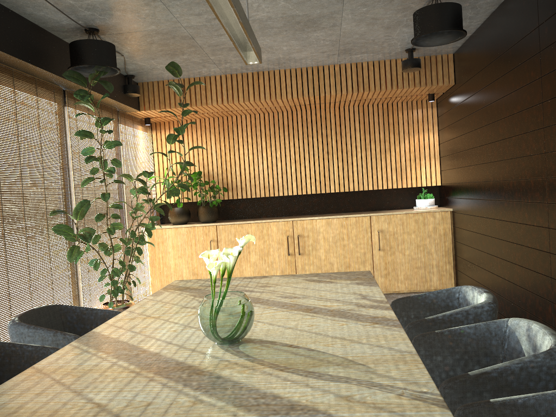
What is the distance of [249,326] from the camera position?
2.44 m

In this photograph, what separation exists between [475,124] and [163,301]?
4.50 meters

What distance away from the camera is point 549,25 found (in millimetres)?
3984

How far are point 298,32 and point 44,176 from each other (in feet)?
10.5

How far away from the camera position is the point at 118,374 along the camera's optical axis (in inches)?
83.6

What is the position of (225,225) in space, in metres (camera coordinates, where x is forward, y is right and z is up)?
(7.76, -0.84, -0.28)

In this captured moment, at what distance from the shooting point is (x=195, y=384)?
6.40ft

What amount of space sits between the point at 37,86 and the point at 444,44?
166 inches

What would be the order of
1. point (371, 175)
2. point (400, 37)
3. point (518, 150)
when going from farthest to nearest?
point (371, 175) → point (400, 37) → point (518, 150)

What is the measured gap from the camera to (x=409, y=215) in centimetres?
748

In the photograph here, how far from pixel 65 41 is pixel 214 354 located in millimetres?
4376

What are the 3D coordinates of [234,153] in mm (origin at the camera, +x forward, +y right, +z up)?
(8519, -764, 975)

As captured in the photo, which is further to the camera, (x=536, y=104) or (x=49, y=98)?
(x=49, y=98)

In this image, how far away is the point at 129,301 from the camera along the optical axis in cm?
627

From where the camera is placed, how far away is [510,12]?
4770 mm

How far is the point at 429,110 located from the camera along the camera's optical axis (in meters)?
7.98

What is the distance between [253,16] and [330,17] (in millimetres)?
828

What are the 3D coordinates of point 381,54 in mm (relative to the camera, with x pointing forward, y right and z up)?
(6598, 1425, 2117)

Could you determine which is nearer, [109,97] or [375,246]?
[109,97]

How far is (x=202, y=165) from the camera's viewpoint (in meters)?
8.38

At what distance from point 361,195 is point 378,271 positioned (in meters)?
1.45

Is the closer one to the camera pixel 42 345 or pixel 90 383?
pixel 90 383

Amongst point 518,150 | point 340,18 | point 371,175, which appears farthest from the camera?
point 371,175
